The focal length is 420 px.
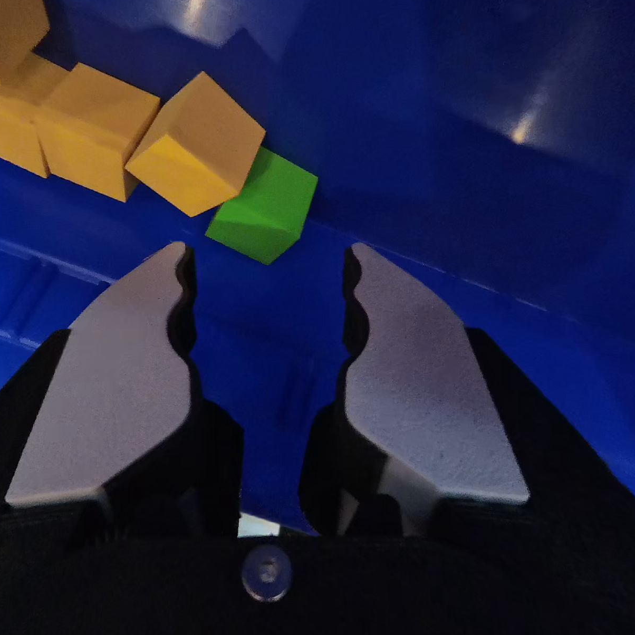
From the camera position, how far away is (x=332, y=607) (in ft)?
0.165

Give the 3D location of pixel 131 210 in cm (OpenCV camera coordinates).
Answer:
(-6.6, -3.8, 14.0)

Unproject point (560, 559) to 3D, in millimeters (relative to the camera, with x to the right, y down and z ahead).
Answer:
(30, 30, 61)

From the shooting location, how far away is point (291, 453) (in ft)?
0.453

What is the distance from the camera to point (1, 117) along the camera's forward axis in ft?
0.345

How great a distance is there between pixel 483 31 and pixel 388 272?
56 millimetres

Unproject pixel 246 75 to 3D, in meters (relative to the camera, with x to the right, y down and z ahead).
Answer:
(-0.020, -0.066, 0.107)

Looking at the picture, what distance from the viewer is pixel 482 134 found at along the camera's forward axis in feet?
0.364

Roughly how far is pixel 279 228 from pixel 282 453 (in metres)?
0.070

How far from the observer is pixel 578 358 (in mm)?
180

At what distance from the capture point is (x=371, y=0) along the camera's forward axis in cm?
8.6

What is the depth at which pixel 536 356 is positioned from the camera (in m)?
0.175

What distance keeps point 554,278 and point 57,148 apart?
0.555ft

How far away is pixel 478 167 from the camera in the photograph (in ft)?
0.399

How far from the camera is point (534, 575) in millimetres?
59
